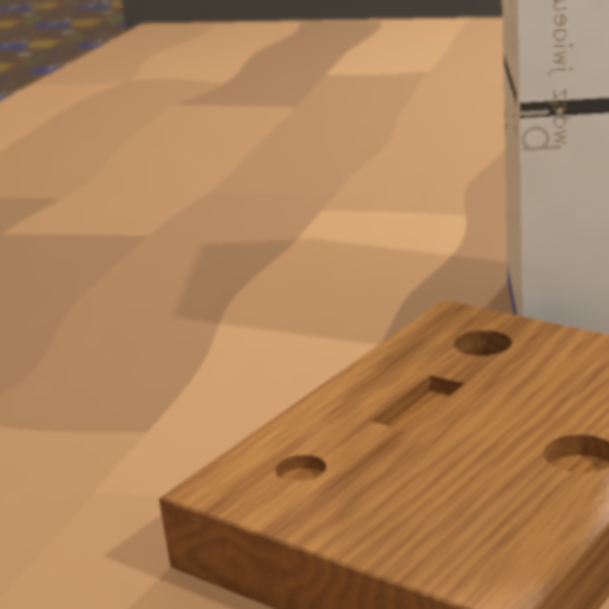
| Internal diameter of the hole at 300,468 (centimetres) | 1.1 |
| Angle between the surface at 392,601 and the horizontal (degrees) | 90 |
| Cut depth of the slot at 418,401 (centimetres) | 0.4 |
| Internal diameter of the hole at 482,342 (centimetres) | 1.5 |
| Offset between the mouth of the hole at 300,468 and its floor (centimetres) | 0.4 |
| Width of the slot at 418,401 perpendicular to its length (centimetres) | 1.0 |
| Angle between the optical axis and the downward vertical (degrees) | 66 |
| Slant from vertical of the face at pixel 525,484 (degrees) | 90 |
